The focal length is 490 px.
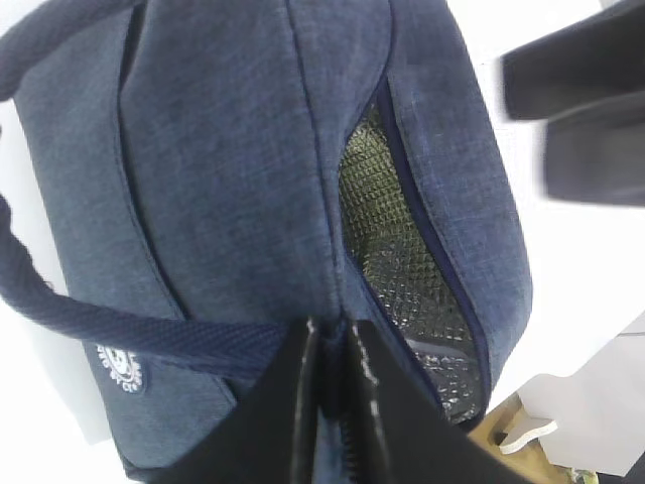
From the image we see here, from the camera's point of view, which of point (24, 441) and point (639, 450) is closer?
point (24, 441)

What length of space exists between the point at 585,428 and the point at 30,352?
3.507ft

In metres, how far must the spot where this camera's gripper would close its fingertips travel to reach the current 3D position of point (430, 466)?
0.06

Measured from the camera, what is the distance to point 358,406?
0.09 metres

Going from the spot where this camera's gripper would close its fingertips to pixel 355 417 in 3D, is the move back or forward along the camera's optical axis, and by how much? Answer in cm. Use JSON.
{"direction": "back", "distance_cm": 2.7}

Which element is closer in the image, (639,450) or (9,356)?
(9,356)

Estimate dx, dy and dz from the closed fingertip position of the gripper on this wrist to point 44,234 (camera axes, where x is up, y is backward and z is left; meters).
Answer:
(0.027, -0.151, 0.153)

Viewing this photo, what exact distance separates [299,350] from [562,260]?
483 millimetres

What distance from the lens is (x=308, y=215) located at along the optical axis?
4.35 inches

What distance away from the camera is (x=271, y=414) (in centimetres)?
7.8

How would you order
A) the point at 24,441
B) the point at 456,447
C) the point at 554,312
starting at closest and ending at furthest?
1. the point at 456,447
2. the point at 24,441
3. the point at 554,312

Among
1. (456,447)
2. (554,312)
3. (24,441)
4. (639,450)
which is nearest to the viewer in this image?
(456,447)

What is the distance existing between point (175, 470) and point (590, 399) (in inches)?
43.58

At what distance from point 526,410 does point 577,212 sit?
732 mm

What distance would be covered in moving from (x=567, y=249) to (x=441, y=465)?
51.5 centimetres

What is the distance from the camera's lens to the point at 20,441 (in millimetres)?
250

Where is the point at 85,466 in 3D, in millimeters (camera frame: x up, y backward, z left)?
(-126, -263, 125)

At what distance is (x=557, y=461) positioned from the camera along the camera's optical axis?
1086 mm

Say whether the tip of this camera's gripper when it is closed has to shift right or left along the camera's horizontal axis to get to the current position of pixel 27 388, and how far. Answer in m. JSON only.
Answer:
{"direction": "left", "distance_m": 0.153}

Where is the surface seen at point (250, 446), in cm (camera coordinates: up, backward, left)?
(-3.1, -7.0, 1.0)

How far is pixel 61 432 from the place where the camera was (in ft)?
0.85

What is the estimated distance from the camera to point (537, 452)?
1116 mm

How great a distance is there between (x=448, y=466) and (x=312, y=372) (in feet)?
0.11

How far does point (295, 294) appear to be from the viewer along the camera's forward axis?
0.11 m

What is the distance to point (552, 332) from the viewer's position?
1.591 ft

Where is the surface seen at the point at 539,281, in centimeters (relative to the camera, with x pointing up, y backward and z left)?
(-5.5, -48.8, -21.2)
